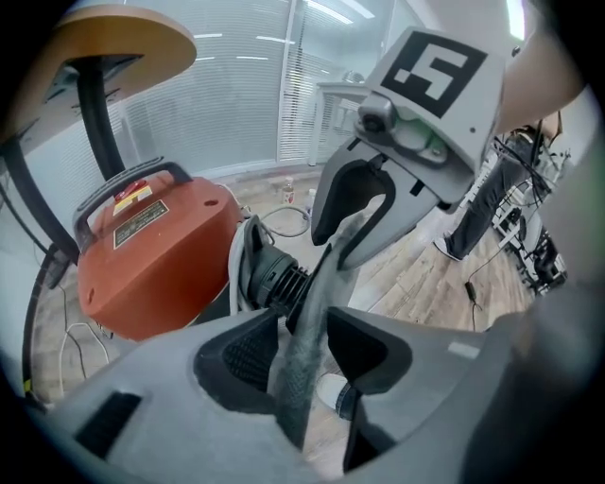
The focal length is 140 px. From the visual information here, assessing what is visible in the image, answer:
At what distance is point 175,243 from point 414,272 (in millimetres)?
881

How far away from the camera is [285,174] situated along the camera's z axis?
1134mm

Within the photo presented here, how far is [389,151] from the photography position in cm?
8.9

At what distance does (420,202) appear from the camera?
0.262 feet

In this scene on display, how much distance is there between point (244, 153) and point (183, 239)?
1.217 metres

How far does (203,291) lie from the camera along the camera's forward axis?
0.316ft

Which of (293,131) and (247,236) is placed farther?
(293,131)

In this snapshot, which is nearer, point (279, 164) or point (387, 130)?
point (387, 130)

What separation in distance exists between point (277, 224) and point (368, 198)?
23.88 inches

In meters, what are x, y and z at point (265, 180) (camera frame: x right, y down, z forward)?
(-0.288, -0.450, 1.034)

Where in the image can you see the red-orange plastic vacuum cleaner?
(151,255)

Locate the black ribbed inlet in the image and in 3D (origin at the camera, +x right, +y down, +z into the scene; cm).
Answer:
(275, 279), at (-2.3, 3.5, 11.9)

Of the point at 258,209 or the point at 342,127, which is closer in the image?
the point at 258,209

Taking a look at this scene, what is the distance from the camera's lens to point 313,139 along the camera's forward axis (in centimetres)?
117.6

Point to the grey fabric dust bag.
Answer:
[318, 285]

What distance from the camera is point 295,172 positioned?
1.180m

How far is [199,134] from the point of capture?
720 millimetres

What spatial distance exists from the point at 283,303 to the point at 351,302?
47.7 cm

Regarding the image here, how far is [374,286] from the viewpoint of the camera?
0.558 m

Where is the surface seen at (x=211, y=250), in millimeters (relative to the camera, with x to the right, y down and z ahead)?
(-70, 9, 98)
